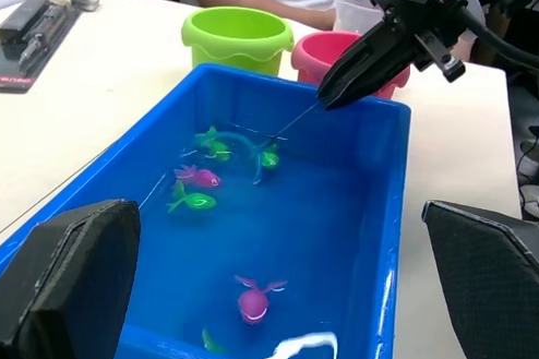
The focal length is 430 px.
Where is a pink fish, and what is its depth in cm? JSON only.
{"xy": [203, 178], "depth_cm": 34.2}
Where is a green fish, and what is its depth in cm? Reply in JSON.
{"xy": [199, 202], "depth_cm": 32.4}
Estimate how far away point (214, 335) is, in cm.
23.8
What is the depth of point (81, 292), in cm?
6.2
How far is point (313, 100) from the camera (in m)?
0.34
